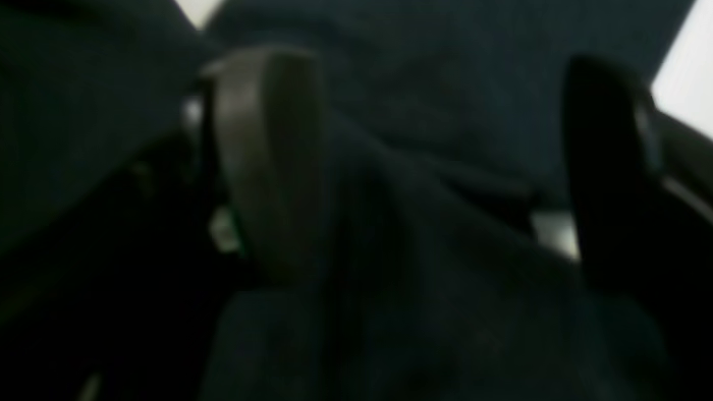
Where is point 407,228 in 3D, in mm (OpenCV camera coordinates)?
(14, 7, 149)

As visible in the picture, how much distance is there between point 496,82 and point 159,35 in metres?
0.11

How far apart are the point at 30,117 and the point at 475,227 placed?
148 millimetres

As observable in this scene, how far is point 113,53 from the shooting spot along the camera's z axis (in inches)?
7.39

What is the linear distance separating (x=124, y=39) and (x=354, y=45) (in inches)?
3.04

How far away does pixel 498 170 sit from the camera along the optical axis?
14.5cm

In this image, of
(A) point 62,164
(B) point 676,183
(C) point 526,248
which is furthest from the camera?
(A) point 62,164

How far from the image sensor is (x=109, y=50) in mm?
188

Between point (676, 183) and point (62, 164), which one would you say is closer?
point (676, 183)

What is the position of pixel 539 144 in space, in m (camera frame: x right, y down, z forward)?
(0.049, -0.015, 0.143)

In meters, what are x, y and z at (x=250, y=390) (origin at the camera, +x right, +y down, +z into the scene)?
(-0.026, 0.048, 0.156)

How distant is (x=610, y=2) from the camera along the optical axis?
0.501 ft

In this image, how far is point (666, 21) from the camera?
14.6 cm

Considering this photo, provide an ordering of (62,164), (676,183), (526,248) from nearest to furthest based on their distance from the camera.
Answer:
(676,183), (526,248), (62,164)

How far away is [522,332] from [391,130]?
0.06 metres

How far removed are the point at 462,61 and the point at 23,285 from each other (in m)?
0.12

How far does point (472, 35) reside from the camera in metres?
0.15

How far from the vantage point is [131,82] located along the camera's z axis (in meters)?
0.18

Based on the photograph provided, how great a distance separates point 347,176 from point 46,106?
4.22 inches

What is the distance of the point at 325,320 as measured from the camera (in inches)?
6.06

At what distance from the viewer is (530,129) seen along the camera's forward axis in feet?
0.47
